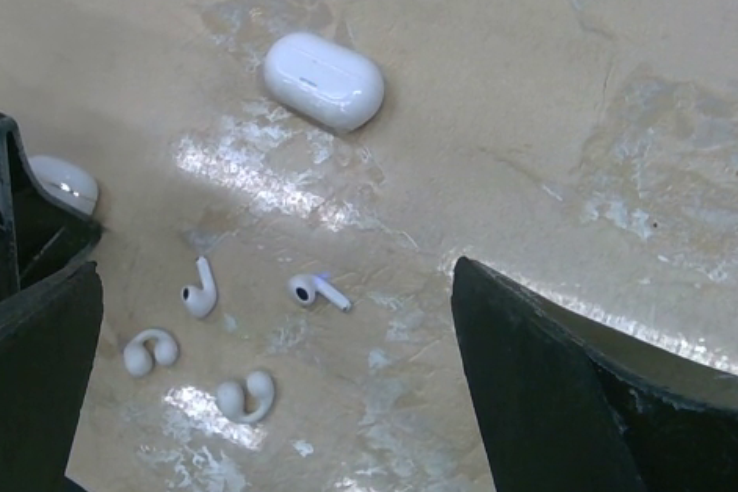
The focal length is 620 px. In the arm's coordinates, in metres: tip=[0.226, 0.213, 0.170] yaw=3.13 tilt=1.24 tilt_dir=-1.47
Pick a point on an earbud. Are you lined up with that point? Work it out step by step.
Earbud: at (231, 400)
Going straight down, the gripper lands at: (380, 343)
Gap right in the image ≈ -0.071 m
Gap up in the image ≈ -0.026 m
Image right, in the arm's axes = (cos(yaw), sin(yaw)) = (cos(3.13), sin(3.13)) = (-1.000, 0.012)
Image up, in the arm's axes = (-sin(yaw), cos(yaw)) = (-0.012, -1.000)
Move = gap right × image right + gap up × image up = -0.071 × (-1.000, 0.012) + (-0.026) × (-0.012, -1.000) = (0.071, 0.025) m
New position = tip + move = (0.226, 0.213) + (0.071, 0.025) = (0.297, 0.238) m
Length of the move = √(0.071² + 0.025²) = 0.075 m
Lined up (within 0.02 m)? 0.075 ≥ 0.02, so no
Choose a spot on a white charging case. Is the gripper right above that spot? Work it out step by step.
White charging case: at (315, 75)
Going straight down, the gripper lands at: (380, 343)
Gap right in the image ≈ -0.020 m
Gap up in the image ≈ 0.129 m
Image right, in the arm's axes = (cos(yaw), sin(yaw)) = (cos(3.13), sin(3.13)) = (-1.000, 0.012)
Image up, in the arm's axes = (-sin(yaw), cos(yaw)) = (-0.012, -1.000)
Move = gap right × image right + gap up × image up = -0.020 × (-1.000, 0.012) + 0.129 × (-0.012, -1.000) = (0.018, -0.129) m
New position = tip + move = (0.226, 0.213) + (0.018, -0.129) = (0.244, 0.084) m
Length of the move = √(0.018² + (-0.129)²) = 0.130 m
Lined up (within 0.02 m)? 0.130 ≥ 0.02, so no
